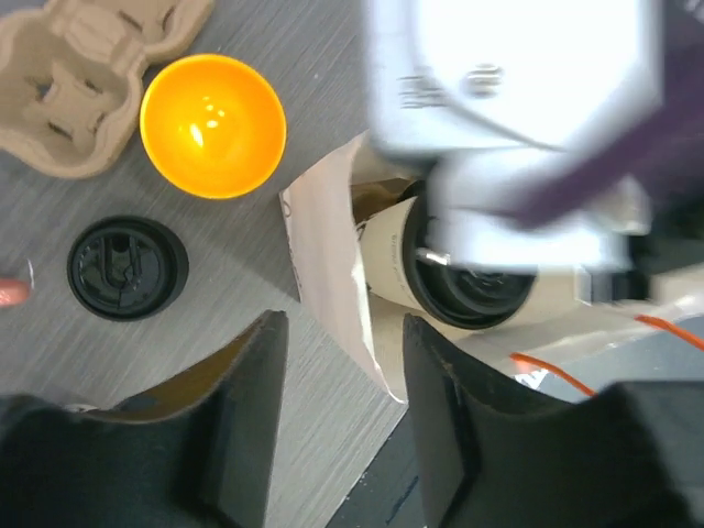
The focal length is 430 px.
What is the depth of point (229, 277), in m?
0.411
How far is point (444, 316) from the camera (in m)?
0.229
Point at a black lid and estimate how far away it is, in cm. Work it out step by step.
Pixel: (128, 261)
Endpoints: (128, 217), (128, 320)
Apparent size = 320 - 217 = 103 px
Actual size ~ 8.5 cm
Distance = focal length * actual size / apparent size = 430 * 8.5 / 103 = 35.5 cm
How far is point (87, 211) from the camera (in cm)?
37.3
